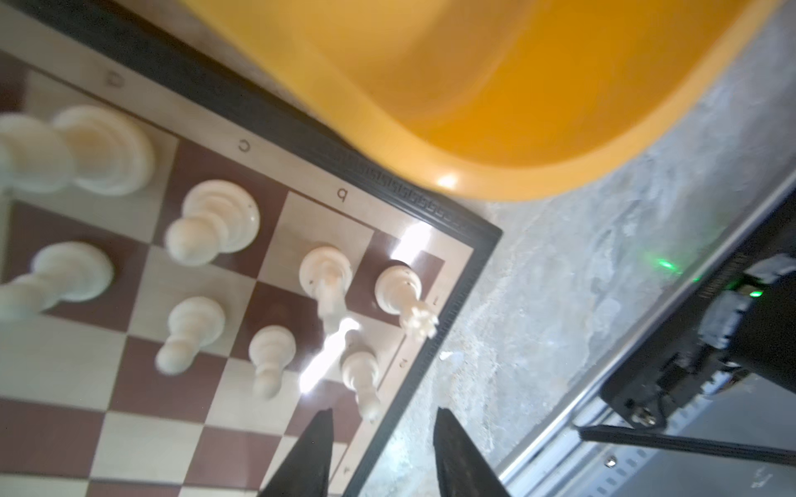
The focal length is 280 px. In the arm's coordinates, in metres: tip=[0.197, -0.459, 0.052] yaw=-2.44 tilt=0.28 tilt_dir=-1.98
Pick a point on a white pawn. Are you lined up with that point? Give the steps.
White pawn: at (359, 377)
Spot straight below the gripper: (370, 383)
Gap right in the picture ≈ -0.004 m
Gap up in the picture ≈ 0.002 m
Picture right, in the arm's axes = (cos(yaw), sin(yaw)) = (cos(-2.44), sin(-2.44)) = (-0.764, -0.645)
Picture up, in the arm's axes = (-sin(yaw), cos(yaw)) = (0.645, -0.764)
Move = gap right * picture right + gap up * picture up = -0.004 * (-0.764, -0.645) + 0.002 * (0.645, -0.764) = (0.004, 0.001) m
Target = tip + move = (0.197, -0.459) + (0.004, 0.001) = (0.201, -0.458) m
Length of the move = sqrt(0.004^2 + 0.001^2) = 0.004 m
Lined up (within 0.02 m)? 0.004 < 0.02, so yes
